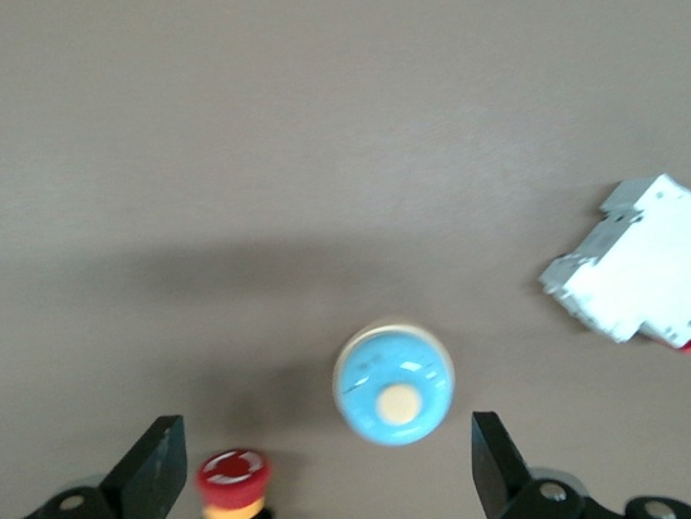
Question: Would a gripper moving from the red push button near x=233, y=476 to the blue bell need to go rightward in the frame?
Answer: yes

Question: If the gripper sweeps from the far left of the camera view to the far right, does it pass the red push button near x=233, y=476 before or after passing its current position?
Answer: before

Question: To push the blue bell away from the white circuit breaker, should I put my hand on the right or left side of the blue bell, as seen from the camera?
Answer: right

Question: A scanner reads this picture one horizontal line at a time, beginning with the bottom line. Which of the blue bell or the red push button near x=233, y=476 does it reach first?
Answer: the red push button

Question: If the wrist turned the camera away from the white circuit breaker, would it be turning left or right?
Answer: left

